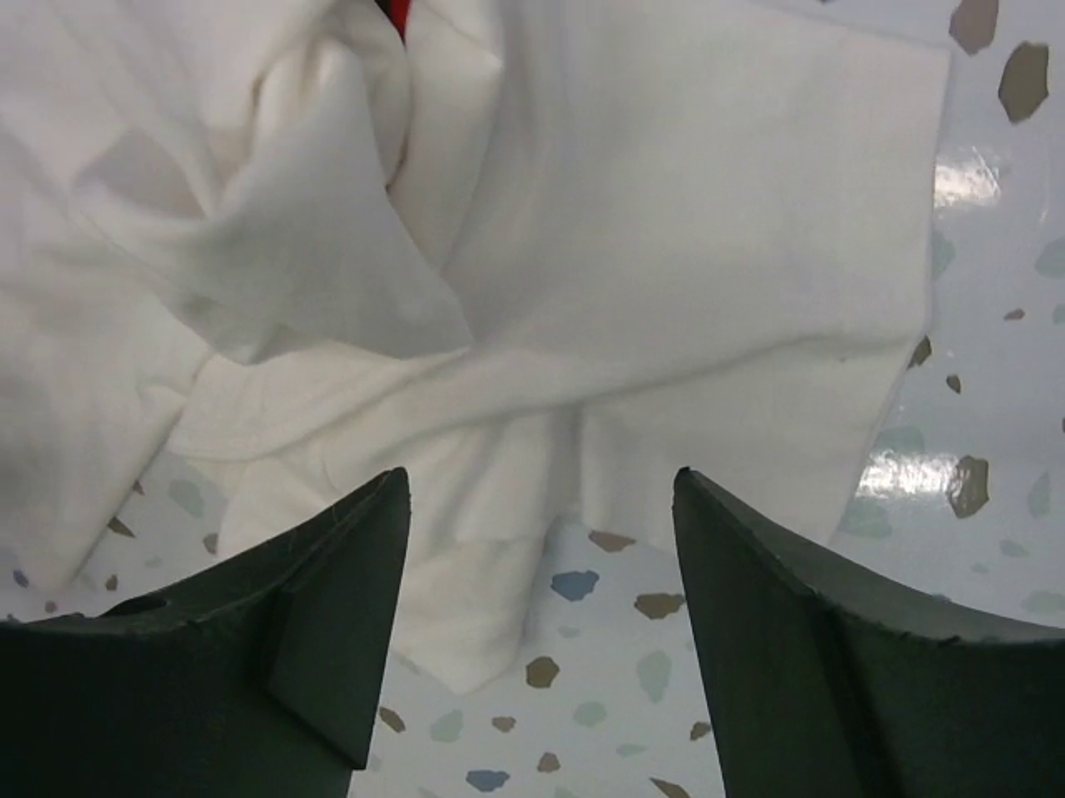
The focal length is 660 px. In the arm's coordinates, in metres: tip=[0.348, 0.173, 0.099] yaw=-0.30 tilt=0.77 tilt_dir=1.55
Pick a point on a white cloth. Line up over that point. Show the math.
White cloth: at (668, 206)
Going straight down, the gripper lands at: (603, 426)
Offset right in the image ≈ 0.020 m
Offset up in the image ≈ 0.073 m
Image right, in the arm's axes = (cos(yaw), sin(yaw)) = (cos(-0.30), sin(-0.30)) = (0.955, -0.296)
Image up, in the arm's axes = (-sin(yaw), cos(yaw)) = (0.296, 0.955)
Move = offset right × image right + offset up × image up = 0.020 × (0.955, -0.296) + 0.073 × (0.296, 0.955) = (0.041, 0.064) m
Target = tip + move = (0.348, 0.173) + (0.041, 0.064) = (0.389, 0.237) m
Length of the move = √(0.041² + 0.064²) = 0.076 m
Already lined up (within 0.02 m)? 0.076 ≥ 0.02, so no
